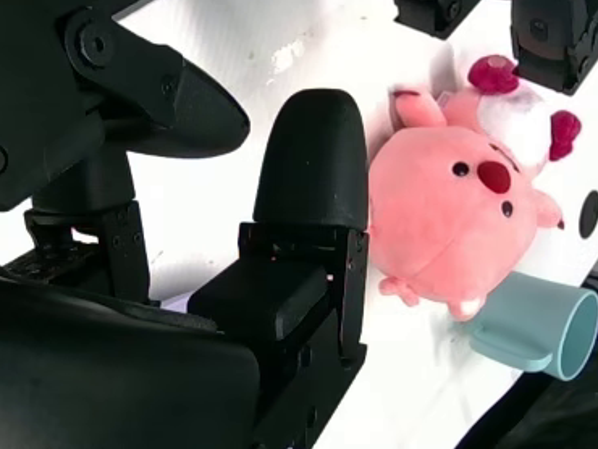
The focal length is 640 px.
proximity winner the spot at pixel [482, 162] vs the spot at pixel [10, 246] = spot at pixel [10, 246]
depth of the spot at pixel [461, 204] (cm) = 39.9
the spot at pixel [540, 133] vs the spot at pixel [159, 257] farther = spot at pixel [540, 133]
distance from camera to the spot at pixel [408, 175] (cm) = 41.4
